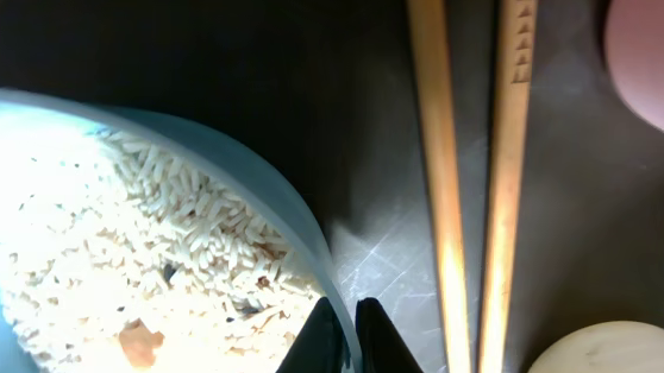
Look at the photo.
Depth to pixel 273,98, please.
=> Approximately 0.097 m
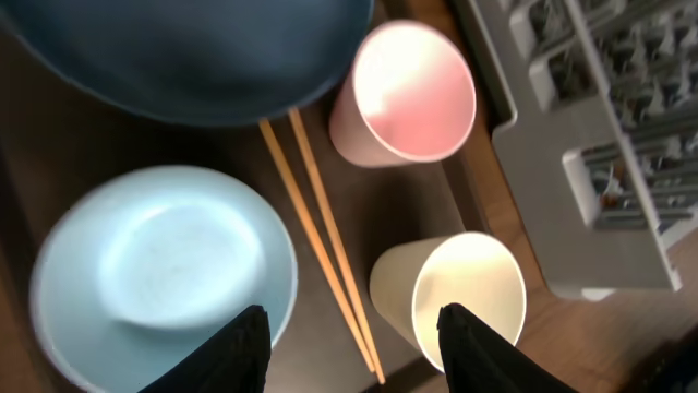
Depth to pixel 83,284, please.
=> Approximately 0.186 m
